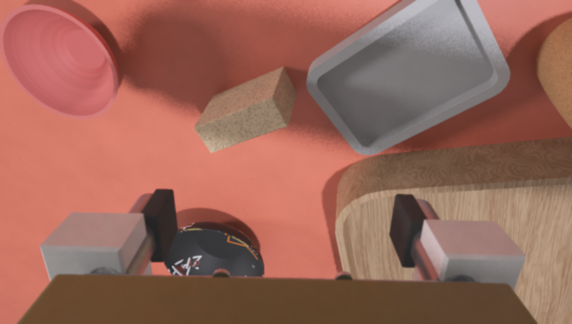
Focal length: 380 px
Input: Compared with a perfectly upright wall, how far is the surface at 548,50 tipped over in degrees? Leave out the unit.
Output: 6
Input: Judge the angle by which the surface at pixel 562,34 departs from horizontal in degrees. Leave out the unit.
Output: 84
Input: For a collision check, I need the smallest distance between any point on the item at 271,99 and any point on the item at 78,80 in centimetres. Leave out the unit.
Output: 6
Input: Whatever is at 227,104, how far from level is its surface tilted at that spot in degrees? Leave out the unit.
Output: 90
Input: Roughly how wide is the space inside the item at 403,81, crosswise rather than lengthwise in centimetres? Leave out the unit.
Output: 7
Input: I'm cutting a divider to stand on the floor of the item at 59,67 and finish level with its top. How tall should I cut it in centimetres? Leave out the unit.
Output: 3
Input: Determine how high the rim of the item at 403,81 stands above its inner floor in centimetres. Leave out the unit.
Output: 1
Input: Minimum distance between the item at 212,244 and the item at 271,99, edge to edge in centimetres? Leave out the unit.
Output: 10
